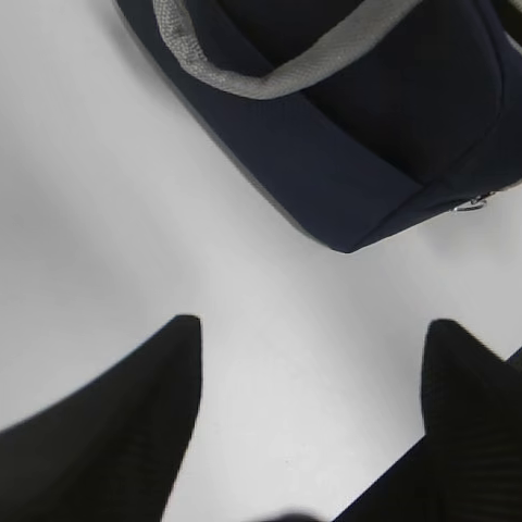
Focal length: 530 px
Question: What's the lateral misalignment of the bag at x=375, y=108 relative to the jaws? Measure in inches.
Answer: right 0.9

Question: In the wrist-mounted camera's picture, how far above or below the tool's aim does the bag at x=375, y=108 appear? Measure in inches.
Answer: up 1.9

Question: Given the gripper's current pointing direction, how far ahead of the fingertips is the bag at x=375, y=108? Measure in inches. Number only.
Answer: 4.7

